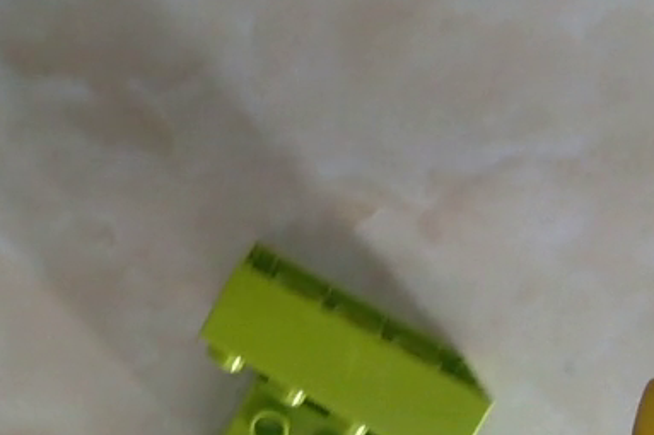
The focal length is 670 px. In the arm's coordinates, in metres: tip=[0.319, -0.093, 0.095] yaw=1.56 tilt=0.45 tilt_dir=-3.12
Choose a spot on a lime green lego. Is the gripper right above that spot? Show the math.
Lime green lego: at (385, 381)
Spot straight below the gripper: (304, 321)
Gap right in the picture ~ 0.017 m
Gap up in the picture ~ -0.013 m
Picture right, in the arm's axes = (cos(yaw), sin(yaw)) = (cos(1.56), sin(1.56)) = (0.011, 1.000)
Picture up, in the arm's axes = (-sin(yaw), cos(yaw)) = (-1.000, 0.011)
Move = gap right * picture right + gap up * picture up = 0.017 * (0.011, 1.000) + (-0.013) * (-1.000, 0.011) = (0.013, 0.017) m
New position = tip + move = (0.319, -0.093) + (0.013, 0.017) = (0.332, -0.076) m
Length of the move = sqrt(0.013**2 + 0.017**2) = 0.021 m
Lined up (within 0.02 m)? 0.021 >= 0.02, so no
